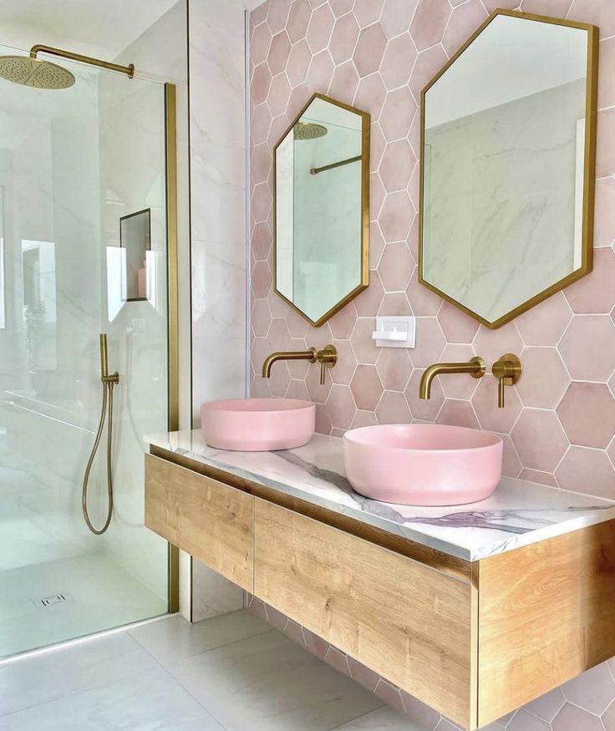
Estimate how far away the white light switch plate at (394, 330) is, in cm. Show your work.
Opposite edges: (372, 332), (415, 332)
Actual span ≈ 13.2 cm
Apparent span = 415 − 372 = 43 px
Focal length ≈ 650 px
Depth = focal length × actual span / apparent span = 650 × 13.2 / 43 = 199.5 cm
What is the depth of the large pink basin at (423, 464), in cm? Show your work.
Opposite edges: (344, 464), (502, 464)
Actual span ≈ 33.9 cm
Apparent span = 502 − 344 = 158 px
Depth = focal length × actual span / apparent span = 650 × 33.9 / 158 = 139.5 cm
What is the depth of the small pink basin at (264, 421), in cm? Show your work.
Opposite edges: (201, 424), (315, 424)
Actual span ≈ 35.2 cm
Apparent span = 315 − 201 = 114 px
Depth = focal length × actual span / apparent span = 650 × 35.2 / 114 = 200.7 cm
